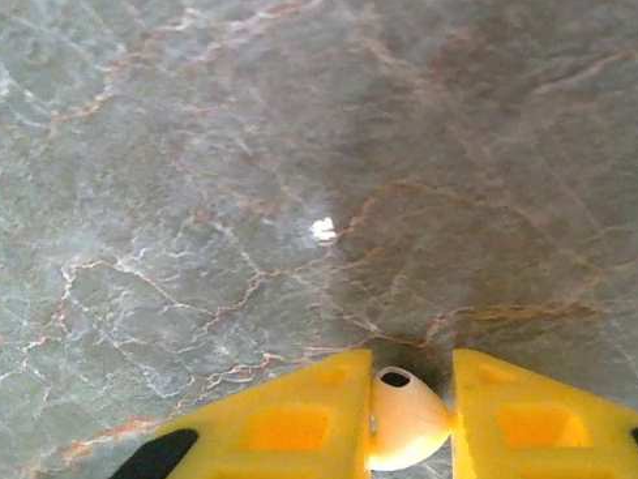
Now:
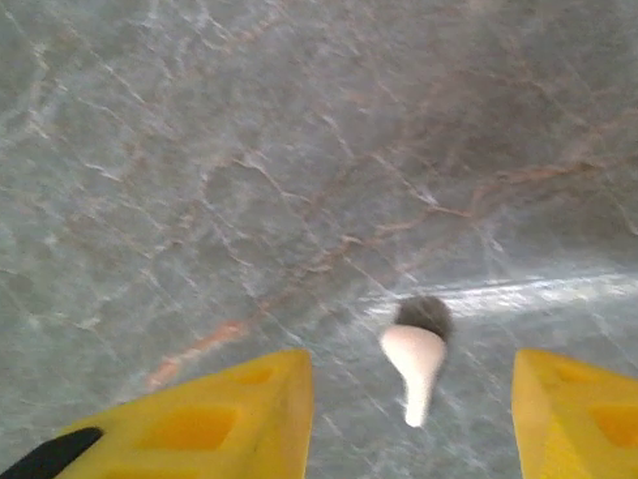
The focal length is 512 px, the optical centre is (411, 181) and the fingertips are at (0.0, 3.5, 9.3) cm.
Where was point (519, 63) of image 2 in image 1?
[494, 181]
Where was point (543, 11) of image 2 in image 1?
[532, 113]
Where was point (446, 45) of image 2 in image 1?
[381, 148]
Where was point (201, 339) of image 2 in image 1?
[111, 429]
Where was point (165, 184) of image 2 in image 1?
[17, 280]
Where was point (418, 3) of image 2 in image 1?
[332, 87]
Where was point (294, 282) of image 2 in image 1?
[208, 388]
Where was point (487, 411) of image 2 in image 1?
out of view
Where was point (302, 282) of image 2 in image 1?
[218, 389]
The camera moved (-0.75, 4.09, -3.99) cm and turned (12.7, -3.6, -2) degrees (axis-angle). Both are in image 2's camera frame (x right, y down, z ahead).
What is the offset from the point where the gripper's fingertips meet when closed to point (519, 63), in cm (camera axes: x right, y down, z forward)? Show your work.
Same point in image 1: (494, 181)
Lens distortion: small
Without the rotation = (494, 181) rotated by (-12.7, 3.6, 2) degrees = (528, 301)
Parallax in y = 301 - 63 = 238 px
Pixels from centre = 301 - 181 = 120 px
Depth = (focal length × move down - pixels from centre × move ahead) / parallax = (512 × 4.09 - 120 × (-3.99)) / 238 = (2094.08 - (-478.8)) / 238 = 2572.88 / 238 = 10.8 cm
Right of the camera = (x - centre x) × depth / focal length = (519 - 411) × 10.8 / 512 = 2.3 cm
Down from the camera = (y - centre y) × depth / focal length = (63 - 181) × 10.8 / 512 = -2.5 cm
From the fingertips = (right, down, depth) - fingertips = (2.3, -2.5, 10.8) - (0.0, 3.5, 9.3) = (2.3, -6.0, 1.5) cm
If I closed now, would that point be between the fingertips? no
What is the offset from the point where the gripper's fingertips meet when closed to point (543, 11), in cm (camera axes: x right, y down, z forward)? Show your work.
Same point in image 1: (532, 113)
Lens distortion: small
Without the rotation = (532, 113) rotated by (-12.7, 3.6, 2) degrees = (566, 232)
Parallax in y = 232 - 11 = 221 px
Pixels from centre = 232 - 181 = 51 px
Depth = (focal length × move down - pixels from centre × move ahead) / parallax = (512 × 4.09 - 51 × (-3.99)) / 221 = (2094.08 - (-203.49)) / 221 = 2297.57 / 221 = 10.4 cm
Right of the camera = (x - centre x) × depth / focal length = (543 - 411) × 10.4 / 512 = 2.7 cm
Down from the camera = (y - centre y) × depth / focal length = (11 - 181) × 10.4 / 512 = -3.5 cm
From the fingertips = (right, down, depth) - fingertips = (2.7, -3.5, 10.4) - (0.0, 3.5, 9.3) = (2.7, -7.0, 1.1) cm
If I closed now, would that point be between the fingertips? no
